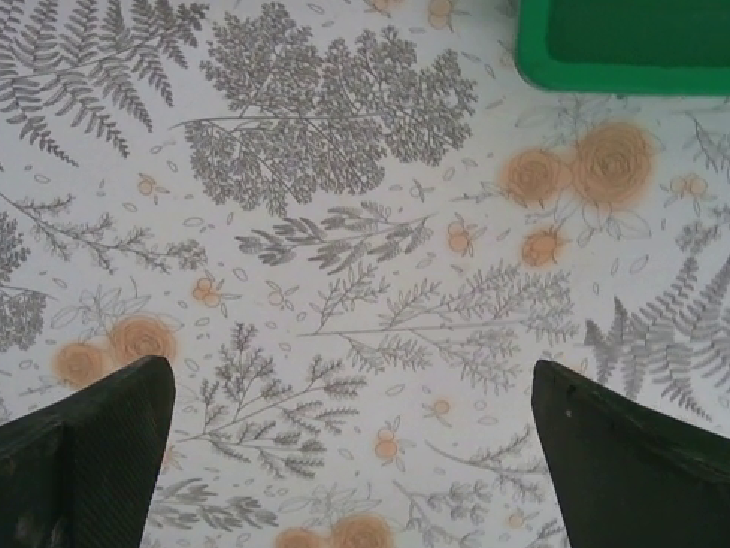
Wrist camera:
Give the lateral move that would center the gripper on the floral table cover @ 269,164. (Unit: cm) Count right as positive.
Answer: -4.5
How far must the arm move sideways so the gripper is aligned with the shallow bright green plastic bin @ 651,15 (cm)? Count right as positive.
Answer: 15.0
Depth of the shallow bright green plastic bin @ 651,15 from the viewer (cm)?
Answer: 29.0
